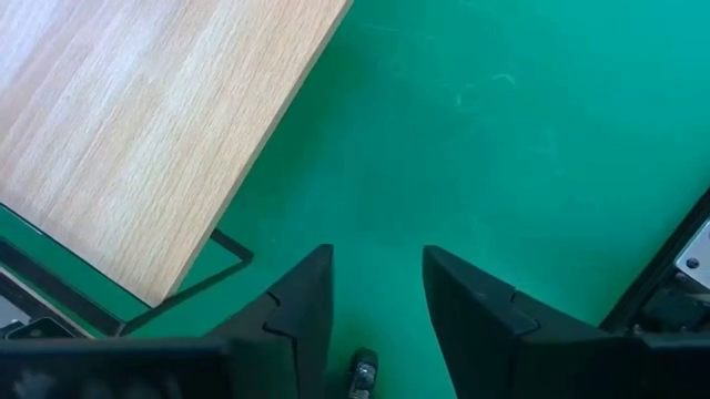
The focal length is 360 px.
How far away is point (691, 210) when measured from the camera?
12.66 inches

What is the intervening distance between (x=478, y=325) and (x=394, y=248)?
27.3cm

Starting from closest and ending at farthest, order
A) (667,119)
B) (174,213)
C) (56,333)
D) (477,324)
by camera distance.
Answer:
(477,324) → (174,213) → (667,119) → (56,333)

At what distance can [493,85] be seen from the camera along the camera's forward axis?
1.084 ft

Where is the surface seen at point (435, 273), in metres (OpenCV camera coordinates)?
(0.022, 0.020, 0.097)

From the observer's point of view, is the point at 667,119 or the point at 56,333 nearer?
the point at 667,119

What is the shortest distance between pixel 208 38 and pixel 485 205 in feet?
0.862

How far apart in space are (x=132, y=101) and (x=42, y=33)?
6.7 cm

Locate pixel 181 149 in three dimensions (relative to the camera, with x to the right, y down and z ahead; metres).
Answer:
(-0.099, -0.029, 0.206)

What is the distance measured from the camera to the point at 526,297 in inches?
2.96

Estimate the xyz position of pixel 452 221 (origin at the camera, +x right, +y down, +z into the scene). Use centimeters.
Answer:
(9.2, 2.0, 33.9)

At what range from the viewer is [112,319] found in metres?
0.178

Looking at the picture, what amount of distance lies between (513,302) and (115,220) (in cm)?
22.1

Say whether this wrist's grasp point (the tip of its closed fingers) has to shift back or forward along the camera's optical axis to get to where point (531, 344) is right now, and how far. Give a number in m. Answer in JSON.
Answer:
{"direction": "back", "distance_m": 0.052}

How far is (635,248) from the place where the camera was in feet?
1.074

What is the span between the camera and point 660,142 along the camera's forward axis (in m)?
0.321

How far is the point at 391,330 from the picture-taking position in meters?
0.349

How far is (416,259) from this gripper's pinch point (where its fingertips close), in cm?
24.3

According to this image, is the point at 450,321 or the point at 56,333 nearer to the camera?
the point at 450,321

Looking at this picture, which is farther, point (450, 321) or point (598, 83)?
point (598, 83)

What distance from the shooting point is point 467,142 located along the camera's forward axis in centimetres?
33.5

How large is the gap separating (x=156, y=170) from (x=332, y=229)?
17.6 centimetres

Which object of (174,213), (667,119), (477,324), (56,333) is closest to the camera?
(477,324)

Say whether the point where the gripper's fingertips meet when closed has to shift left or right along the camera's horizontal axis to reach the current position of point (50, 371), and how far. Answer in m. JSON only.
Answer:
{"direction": "left", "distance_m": 0.041}

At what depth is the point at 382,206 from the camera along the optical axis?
0.344 metres

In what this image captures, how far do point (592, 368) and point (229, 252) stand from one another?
35.0 cm

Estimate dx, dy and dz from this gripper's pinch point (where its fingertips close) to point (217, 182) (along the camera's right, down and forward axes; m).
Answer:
(-0.088, -0.028, 0.096)
